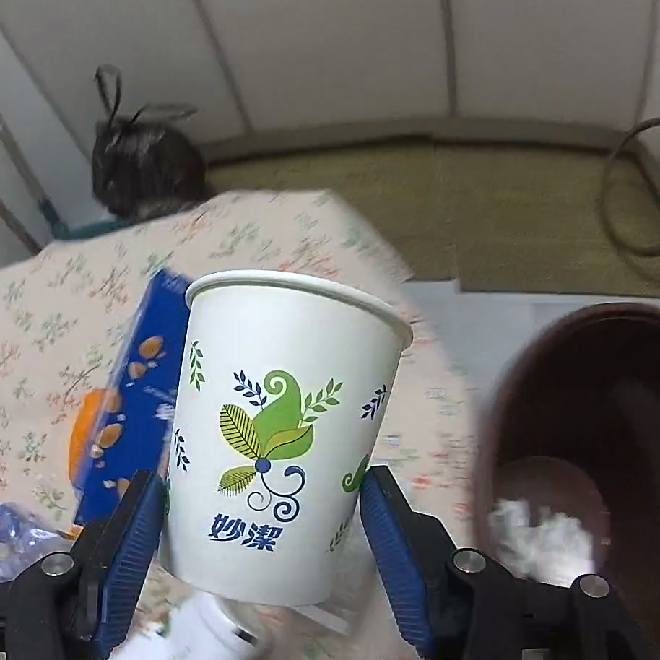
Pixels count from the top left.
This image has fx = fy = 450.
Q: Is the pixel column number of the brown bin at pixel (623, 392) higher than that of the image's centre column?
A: yes
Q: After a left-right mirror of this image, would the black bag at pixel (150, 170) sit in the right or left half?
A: right
